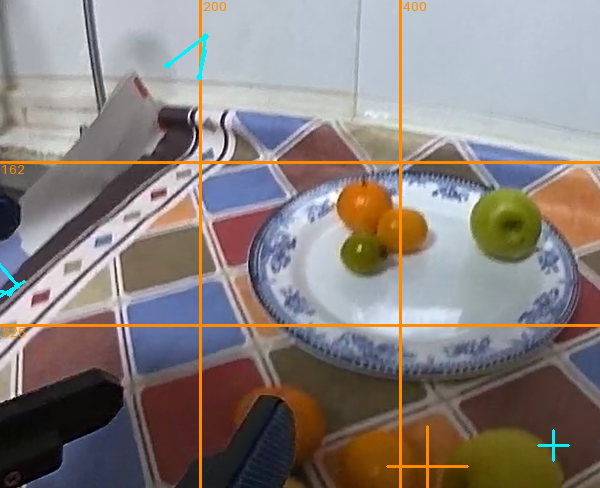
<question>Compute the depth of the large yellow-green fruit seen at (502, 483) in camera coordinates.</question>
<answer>Around 18.1 centimeters.</answer>
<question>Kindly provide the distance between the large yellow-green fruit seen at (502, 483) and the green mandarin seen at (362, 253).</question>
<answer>Around 18.8 centimeters.</answer>
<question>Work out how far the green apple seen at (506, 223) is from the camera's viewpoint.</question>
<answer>Around 33.8 centimeters.</answer>
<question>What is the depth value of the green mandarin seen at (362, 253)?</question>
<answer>Around 34.5 centimeters.</answer>
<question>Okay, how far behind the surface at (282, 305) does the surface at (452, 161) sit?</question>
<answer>Around 10.6 centimeters.</answer>
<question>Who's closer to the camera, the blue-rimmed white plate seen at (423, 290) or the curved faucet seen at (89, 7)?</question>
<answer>The blue-rimmed white plate.</answer>
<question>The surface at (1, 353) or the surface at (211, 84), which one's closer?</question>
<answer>The surface at (1, 353).</answer>
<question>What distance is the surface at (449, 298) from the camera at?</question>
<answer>Around 33.1 centimeters.</answer>
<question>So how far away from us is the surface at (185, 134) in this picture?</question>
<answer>Around 53.3 centimeters.</answer>
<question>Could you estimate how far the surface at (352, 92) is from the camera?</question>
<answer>Around 47.2 centimeters.</answer>
